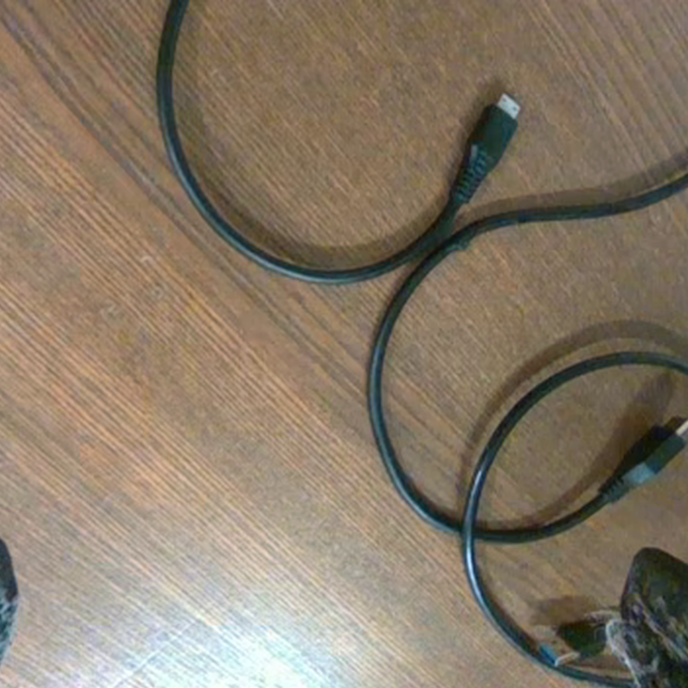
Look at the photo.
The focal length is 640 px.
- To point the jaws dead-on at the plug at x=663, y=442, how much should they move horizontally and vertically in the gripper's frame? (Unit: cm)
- Go 15.7 centimetres to the right and 9.8 centimetres down.
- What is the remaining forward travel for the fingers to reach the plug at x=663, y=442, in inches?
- Something like 7.1 inches.
